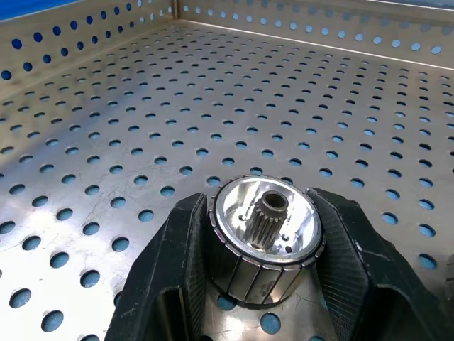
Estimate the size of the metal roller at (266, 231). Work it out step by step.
Physical span ≈ 4.1 cm
Endpoints: (263, 305), (269, 176)
Apparent span = √((269 − 263)² + (305 − 176)²) = 129 px
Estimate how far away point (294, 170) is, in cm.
14.1
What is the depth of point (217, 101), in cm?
18.7
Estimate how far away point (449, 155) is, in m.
0.155
